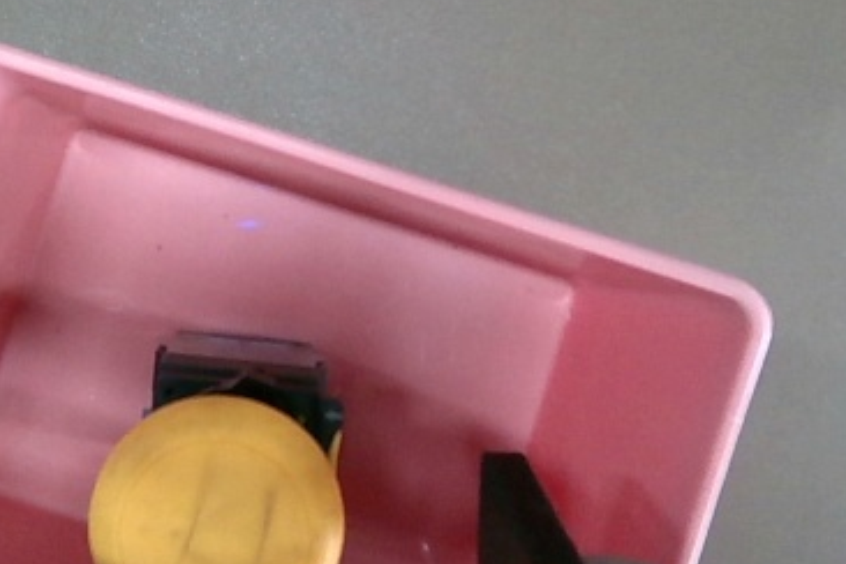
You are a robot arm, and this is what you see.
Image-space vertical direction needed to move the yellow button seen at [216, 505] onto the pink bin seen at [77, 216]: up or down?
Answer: up
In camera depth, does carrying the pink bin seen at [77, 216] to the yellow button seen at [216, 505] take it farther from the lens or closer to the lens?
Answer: closer
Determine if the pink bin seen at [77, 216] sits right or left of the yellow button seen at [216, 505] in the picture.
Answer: left
